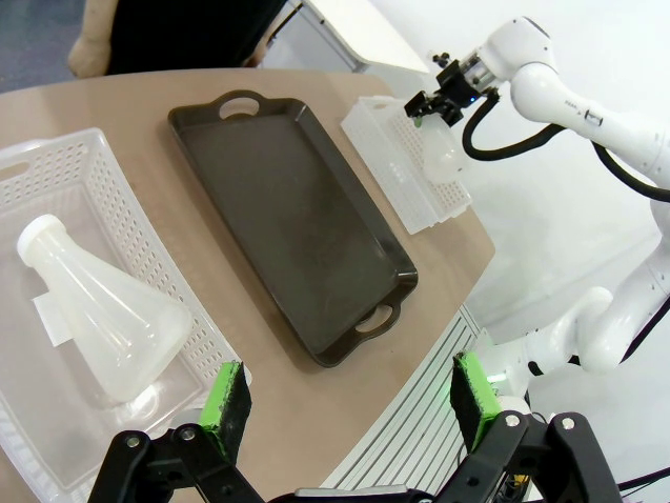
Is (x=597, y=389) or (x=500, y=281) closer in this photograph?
(x=597, y=389)

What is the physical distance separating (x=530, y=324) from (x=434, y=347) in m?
0.997

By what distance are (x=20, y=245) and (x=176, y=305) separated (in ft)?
0.510

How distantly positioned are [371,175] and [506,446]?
685mm

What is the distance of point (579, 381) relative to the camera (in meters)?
1.323

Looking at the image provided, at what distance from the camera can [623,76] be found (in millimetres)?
995

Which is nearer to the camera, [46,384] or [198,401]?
[46,384]

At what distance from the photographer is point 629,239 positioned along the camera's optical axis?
1.189m

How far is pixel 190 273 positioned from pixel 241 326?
8.2 cm

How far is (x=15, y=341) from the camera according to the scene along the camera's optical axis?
245 millimetres

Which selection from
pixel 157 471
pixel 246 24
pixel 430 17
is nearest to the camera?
pixel 157 471

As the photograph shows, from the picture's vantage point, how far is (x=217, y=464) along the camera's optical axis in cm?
8.0

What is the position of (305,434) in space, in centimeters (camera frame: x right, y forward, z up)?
(-3.4, 39.9, -20.7)

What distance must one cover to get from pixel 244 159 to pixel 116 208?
9.16 inches

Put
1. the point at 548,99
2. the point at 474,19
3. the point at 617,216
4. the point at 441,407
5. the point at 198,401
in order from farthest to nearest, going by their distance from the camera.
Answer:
1. the point at 474,19
2. the point at 617,216
3. the point at 441,407
4. the point at 548,99
5. the point at 198,401

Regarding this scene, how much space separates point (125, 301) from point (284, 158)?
14.75 inches

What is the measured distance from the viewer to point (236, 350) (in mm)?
394

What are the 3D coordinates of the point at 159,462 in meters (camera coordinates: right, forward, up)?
(-0.047, 0.083, -0.056)

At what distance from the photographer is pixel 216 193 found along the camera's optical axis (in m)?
0.470

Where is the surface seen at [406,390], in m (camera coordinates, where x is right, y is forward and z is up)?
(0.142, 0.716, -0.277)

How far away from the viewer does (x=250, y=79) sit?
0.625m

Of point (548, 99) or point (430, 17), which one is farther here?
point (430, 17)

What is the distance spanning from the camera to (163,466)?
83 mm
